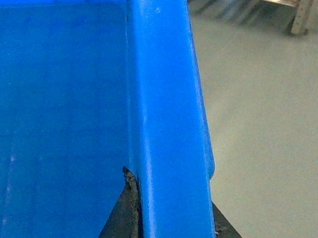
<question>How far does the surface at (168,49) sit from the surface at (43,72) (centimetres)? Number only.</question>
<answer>20.4</answer>
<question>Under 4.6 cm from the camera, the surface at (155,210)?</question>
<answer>No.</answer>
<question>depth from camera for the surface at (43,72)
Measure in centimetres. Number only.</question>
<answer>27.3</answer>
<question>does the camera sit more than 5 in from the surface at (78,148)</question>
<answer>Yes.</answer>
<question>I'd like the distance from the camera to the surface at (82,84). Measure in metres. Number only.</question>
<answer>0.270</answer>
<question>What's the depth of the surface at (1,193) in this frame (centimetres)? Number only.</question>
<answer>23.3</answer>
